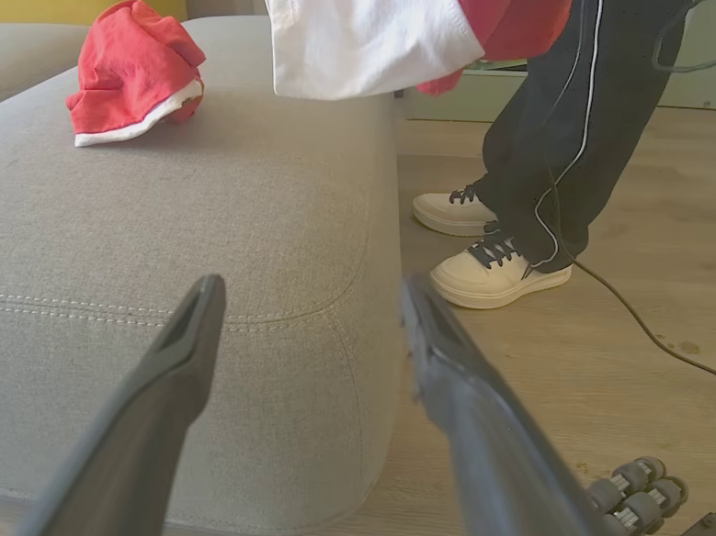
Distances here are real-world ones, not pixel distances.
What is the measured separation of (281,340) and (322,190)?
0.148 meters

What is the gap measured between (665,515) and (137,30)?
0.593 meters

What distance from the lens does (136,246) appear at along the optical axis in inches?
12.27

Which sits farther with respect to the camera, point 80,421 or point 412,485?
point 412,485

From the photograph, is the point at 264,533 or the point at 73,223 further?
the point at 264,533

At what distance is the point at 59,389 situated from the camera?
0.989 feet

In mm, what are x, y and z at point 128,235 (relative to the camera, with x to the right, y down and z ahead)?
(-167, -24, 316)

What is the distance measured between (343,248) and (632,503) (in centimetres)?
29.0

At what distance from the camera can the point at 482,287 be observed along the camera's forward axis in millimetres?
826

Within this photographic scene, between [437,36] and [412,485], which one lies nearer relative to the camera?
[437,36]

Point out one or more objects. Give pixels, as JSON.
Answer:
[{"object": "dark cable", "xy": [709, 370]}]

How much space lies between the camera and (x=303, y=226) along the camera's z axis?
1.138 feet

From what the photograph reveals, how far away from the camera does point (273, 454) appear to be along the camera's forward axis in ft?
1.073

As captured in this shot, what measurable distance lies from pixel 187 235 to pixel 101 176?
0.115m

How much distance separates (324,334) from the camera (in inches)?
12.18

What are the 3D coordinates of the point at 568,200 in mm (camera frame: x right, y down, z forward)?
(332, -108, 732)

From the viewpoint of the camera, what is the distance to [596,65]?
1.904ft

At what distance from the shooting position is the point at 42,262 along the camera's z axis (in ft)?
0.983
